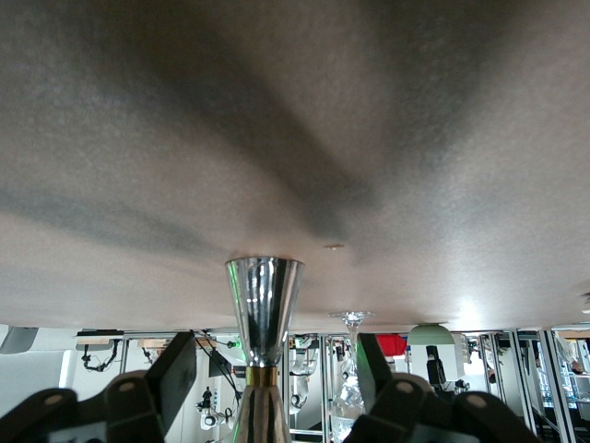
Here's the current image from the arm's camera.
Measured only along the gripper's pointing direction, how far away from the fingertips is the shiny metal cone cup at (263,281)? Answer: 9 mm
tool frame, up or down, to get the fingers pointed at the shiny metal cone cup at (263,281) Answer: up
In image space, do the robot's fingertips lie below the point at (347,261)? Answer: yes
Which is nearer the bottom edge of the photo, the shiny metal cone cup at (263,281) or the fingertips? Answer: the fingertips
